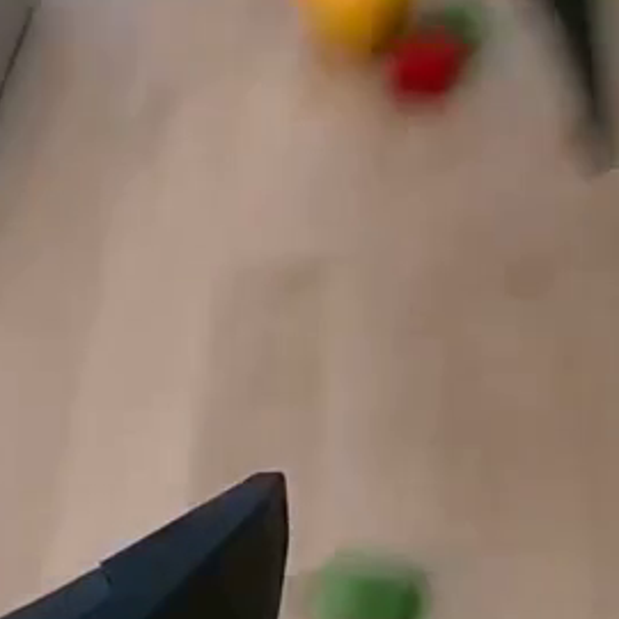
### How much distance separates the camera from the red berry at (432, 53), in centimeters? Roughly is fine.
36 cm

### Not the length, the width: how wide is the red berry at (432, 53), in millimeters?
36 mm

